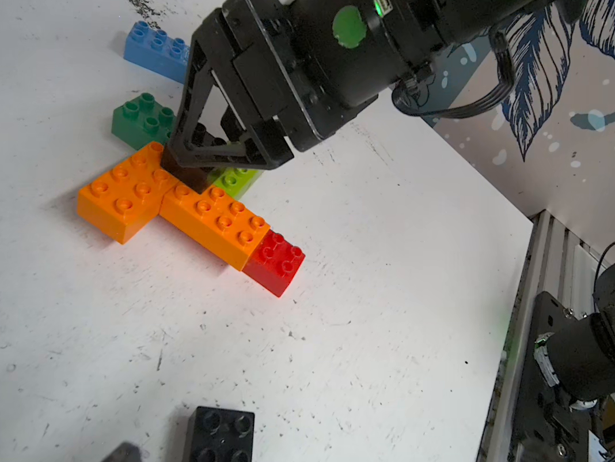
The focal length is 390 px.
Operator: How far must the fingertips go to be at the black square?
Robot: 11.8 centimetres
Operator: Fingertips: closer than 10 centimetres to the orange brick at (121, 197)?
Robot: no
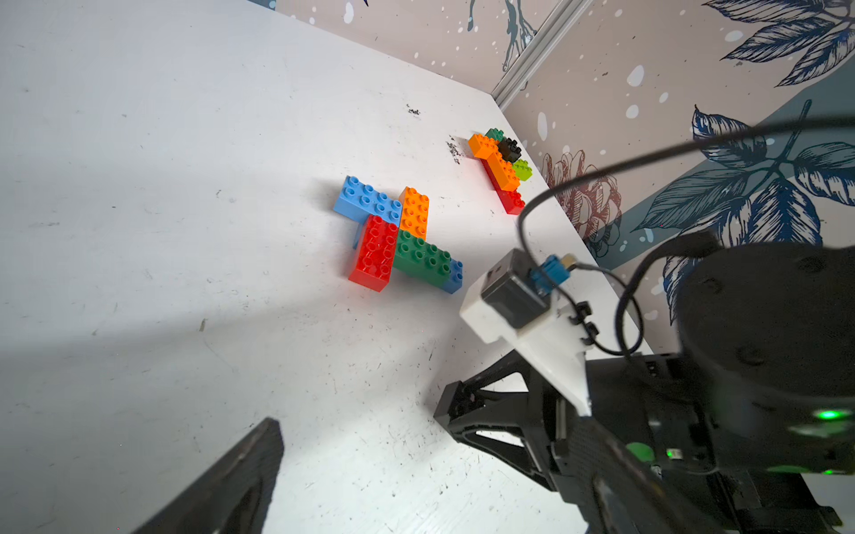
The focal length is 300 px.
Operator: How far must the fingertips go to be at the blue brick at (360, 203)?
Robot: 22.7 centimetres
Operator: Fingertips: closer than 10 centimetres to the green brick at (423, 260)?
Robot: no
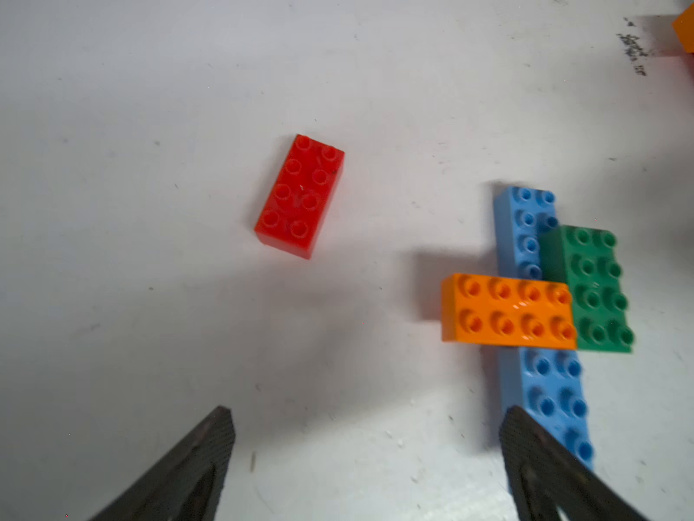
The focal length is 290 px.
Operator: How far must the fingertips go to be at the orange brick at (496, 310)?
Robot: 8.6 centimetres
Operator: Fingertips: closer than 20 centimetres to the blue brick at (525, 210)?
Robot: yes
